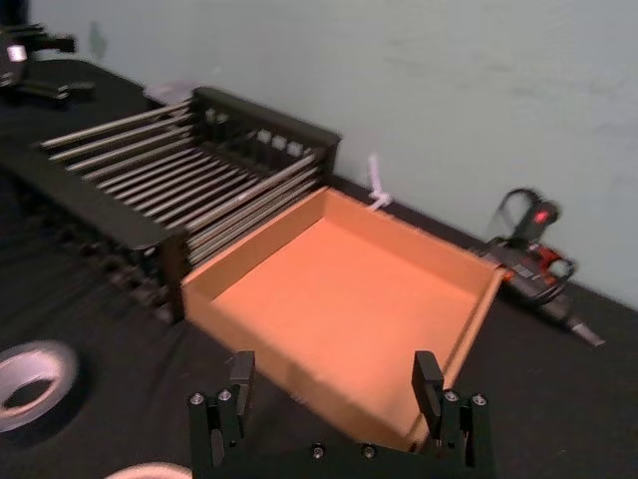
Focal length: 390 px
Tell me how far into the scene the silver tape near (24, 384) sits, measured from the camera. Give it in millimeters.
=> Approximately 257 millimeters.
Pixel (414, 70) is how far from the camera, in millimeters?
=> Approximately 433 millimeters.
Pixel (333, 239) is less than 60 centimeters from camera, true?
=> Yep.
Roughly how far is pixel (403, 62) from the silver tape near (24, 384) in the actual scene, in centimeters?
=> Approximately 45.0 centimeters.
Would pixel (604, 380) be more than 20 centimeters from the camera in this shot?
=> Yep.
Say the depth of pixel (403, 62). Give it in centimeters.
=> Approximately 43.6 centimeters.
